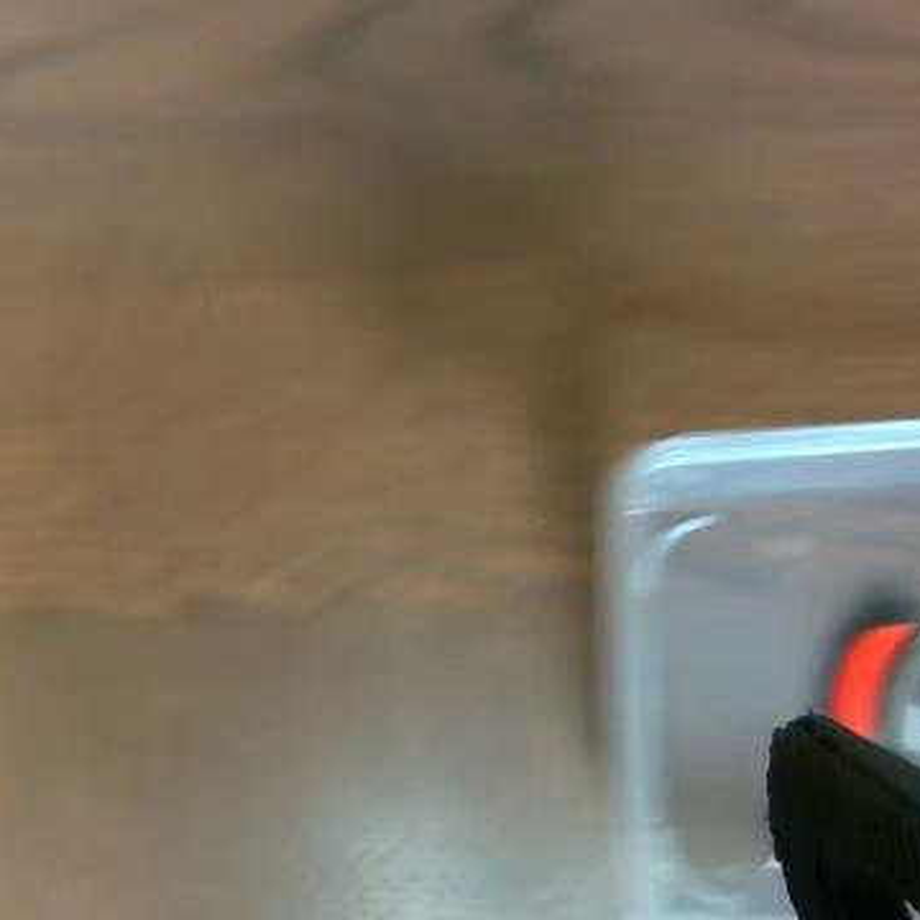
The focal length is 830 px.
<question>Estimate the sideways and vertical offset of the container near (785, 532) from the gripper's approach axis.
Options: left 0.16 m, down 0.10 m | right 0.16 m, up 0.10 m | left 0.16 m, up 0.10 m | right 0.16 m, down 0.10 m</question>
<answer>right 0.16 m, down 0.10 m</answer>
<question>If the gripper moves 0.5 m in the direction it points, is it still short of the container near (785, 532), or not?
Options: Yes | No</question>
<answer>No</answer>
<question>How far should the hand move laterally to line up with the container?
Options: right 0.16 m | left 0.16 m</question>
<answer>right 0.16 m</answer>
